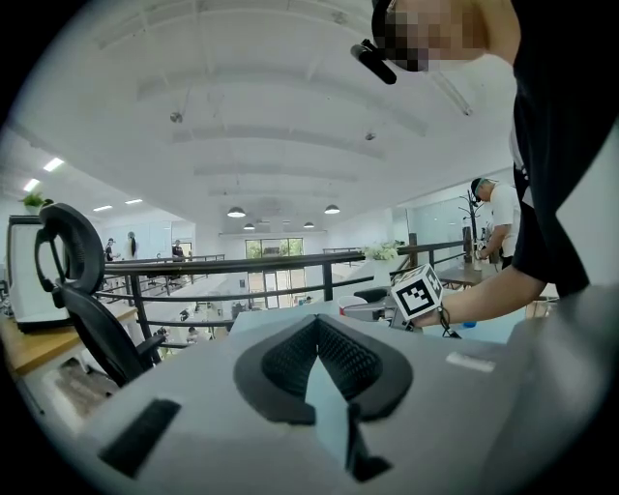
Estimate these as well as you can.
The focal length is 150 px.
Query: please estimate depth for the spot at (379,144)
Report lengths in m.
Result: 3.40 m.
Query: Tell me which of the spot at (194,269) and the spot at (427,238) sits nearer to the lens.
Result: The spot at (194,269).
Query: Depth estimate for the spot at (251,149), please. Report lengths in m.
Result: 3.35 m.
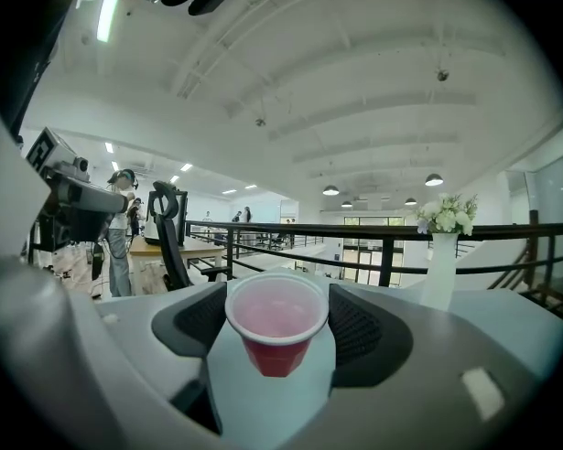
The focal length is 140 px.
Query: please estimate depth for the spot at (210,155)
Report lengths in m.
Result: 2.87 m.
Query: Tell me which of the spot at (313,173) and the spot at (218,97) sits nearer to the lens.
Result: The spot at (218,97).
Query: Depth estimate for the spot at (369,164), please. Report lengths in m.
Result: 4.53 m.
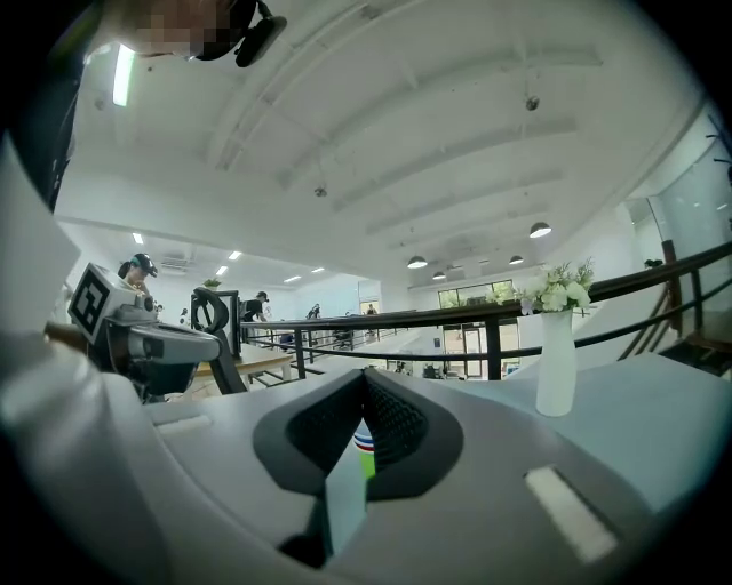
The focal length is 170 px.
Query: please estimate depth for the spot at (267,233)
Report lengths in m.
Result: 3.07 m.
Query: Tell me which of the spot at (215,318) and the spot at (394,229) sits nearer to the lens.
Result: The spot at (215,318).
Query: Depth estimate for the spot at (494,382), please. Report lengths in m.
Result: 0.48 m.
